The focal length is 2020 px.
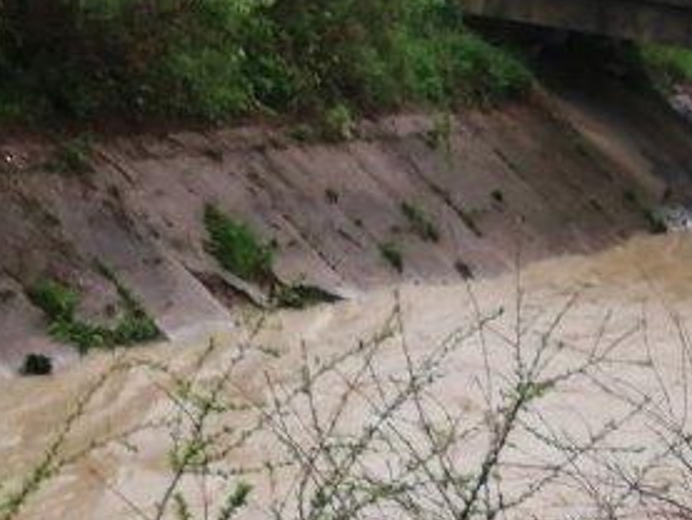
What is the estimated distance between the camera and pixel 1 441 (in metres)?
13.1

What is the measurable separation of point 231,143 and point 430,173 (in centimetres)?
376

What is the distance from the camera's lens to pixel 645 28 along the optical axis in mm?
28837

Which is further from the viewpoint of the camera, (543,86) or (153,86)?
(543,86)

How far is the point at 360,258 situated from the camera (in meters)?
20.1

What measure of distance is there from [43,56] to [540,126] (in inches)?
418

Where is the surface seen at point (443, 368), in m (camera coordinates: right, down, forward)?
(0.79, 0.87, 16.29)

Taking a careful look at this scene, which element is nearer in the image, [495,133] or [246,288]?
[246,288]

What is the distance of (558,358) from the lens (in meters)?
17.1

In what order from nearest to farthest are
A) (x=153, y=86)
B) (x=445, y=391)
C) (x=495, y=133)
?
(x=445, y=391) < (x=153, y=86) < (x=495, y=133)

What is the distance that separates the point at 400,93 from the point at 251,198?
214 inches

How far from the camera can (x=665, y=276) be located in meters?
23.7

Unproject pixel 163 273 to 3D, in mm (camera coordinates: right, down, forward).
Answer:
(-1553, 116, 17300)

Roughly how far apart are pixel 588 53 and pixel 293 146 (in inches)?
447

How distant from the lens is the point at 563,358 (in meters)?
17.0

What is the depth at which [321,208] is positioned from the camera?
20621 millimetres

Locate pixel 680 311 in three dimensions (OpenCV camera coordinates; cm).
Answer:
(352, 54, 2117)

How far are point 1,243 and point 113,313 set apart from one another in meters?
1.05

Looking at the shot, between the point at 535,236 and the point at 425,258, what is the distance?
121 inches

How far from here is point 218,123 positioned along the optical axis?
20554 millimetres

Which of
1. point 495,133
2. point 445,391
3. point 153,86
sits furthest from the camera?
point 495,133

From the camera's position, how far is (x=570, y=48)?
31396 millimetres
